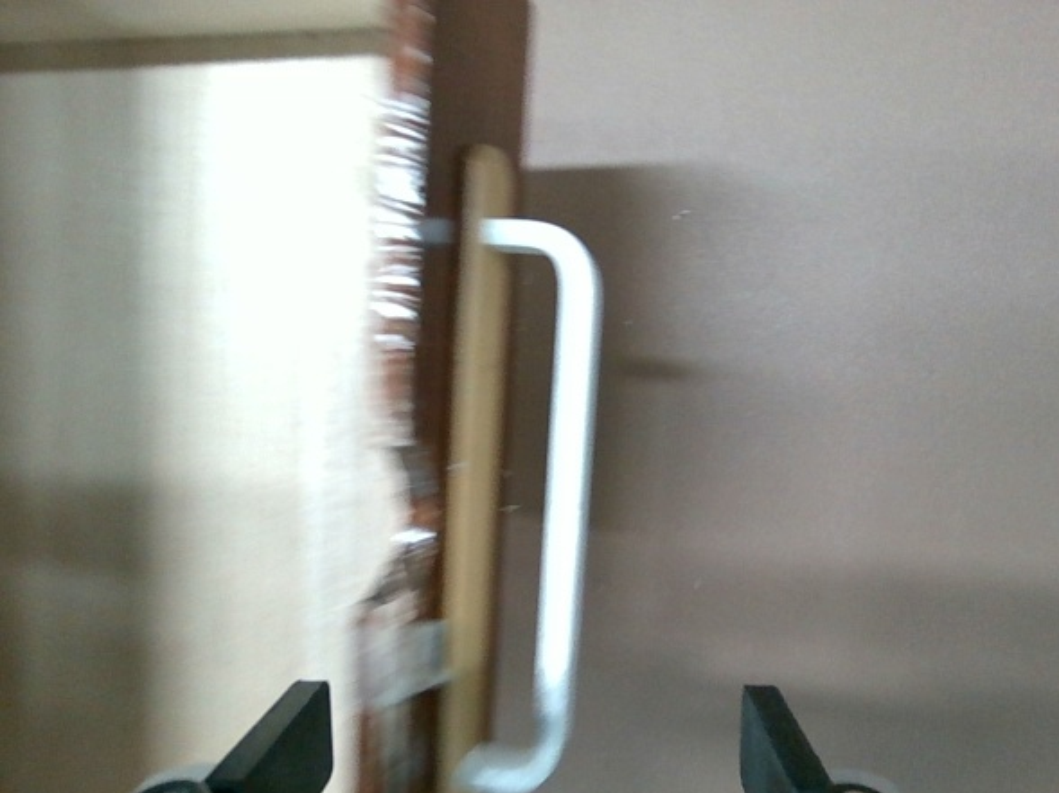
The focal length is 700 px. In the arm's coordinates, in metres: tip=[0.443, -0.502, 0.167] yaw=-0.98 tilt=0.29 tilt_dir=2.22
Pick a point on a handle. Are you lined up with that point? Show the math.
Handle: pixel (570, 504)
Where the gripper would land: (666, 529)
Gap right in the image ≈ -0.003 m
Gap up in the image ≈ 0.039 m
Image right, in the arm's axes = (cos(yaw), sin(yaw)) = (cos(-0.98), sin(-0.98)) = (0.557, -0.830)
Image up, in the arm's axes = (-sin(yaw), cos(yaw)) = (0.830, 0.557)
Move = gap right × image right + gap up × image up = -0.003 × (0.557, -0.830) + 0.039 × (0.830, 0.557) = (0.031, 0.024) m
Goal = tip + move = (0.443, -0.502) + (0.031, 0.024) = (0.474, -0.478) m
Distance to move = √(0.031² + 0.024²) = 0.039 m
Lined up (within 0.02 m)? 0.039 ≥ 0.02, so no
